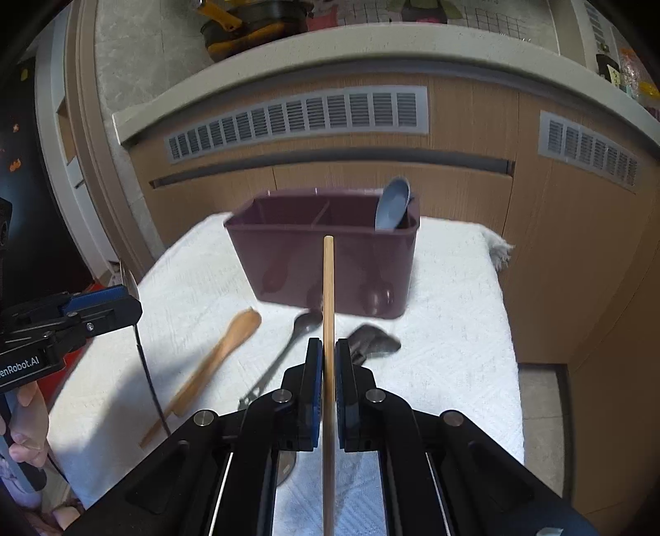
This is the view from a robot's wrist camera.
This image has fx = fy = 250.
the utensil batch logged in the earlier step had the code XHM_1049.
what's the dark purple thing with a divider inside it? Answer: it's an open bin for holding utensils.
What is the depth value of the wooden spatula seen at (x=215, y=363)? Answer: 23.2 cm
For this image, determine the depth of the towel-covered table seen at (x=454, y=330). Answer: 23.3 cm
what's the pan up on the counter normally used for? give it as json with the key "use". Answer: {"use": "cooking food"}
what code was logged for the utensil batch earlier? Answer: the code logged for the utensil batch was XHM_1049.
i need the depth for pixel (x=486, y=215) Answer: 37.5 cm
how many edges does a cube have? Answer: twelve edges
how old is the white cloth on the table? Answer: i can't tell how old the cloth is from a photo.
